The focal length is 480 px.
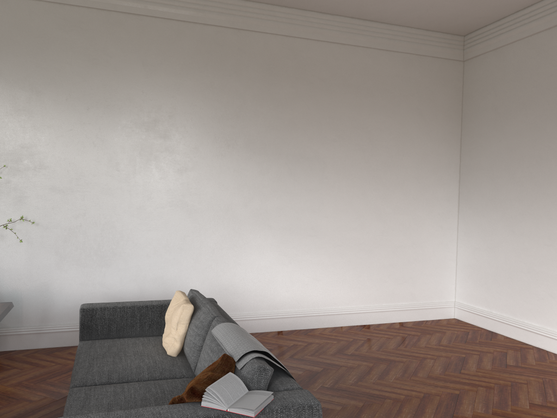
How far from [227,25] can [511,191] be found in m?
4.01

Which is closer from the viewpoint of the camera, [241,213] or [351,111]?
[241,213]

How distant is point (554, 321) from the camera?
540 centimetres

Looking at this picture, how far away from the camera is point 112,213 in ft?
17.6

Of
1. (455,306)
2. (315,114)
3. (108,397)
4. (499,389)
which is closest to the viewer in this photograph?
(108,397)

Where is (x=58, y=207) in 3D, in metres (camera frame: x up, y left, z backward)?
(0.13, 2.36, -5.17)

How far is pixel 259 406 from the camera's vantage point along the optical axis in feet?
7.32

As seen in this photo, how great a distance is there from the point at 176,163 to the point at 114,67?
4.00ft

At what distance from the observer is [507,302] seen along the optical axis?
604cm

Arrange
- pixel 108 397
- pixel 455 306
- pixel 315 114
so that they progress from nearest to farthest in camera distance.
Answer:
pixel 108 397, pixel 315 114, pixel 455 306

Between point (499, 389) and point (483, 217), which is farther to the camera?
point (483, 217)

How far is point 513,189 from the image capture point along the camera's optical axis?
19.6ft

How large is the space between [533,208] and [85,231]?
513 cm

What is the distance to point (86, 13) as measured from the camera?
517cm

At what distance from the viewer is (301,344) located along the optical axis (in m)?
5.48

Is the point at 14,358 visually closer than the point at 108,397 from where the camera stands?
No

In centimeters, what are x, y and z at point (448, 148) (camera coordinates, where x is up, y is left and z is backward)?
(100, -239, -679)

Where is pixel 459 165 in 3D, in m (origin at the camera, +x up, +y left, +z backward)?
(0.77, -2.58, -6.87)

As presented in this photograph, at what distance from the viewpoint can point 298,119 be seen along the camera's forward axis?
19.8 feet

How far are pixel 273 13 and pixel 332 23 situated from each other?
0.78 m

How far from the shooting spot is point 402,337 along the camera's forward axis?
19.2 ft

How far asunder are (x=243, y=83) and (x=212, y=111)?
526mm

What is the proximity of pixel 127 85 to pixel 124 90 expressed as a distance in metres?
0.06
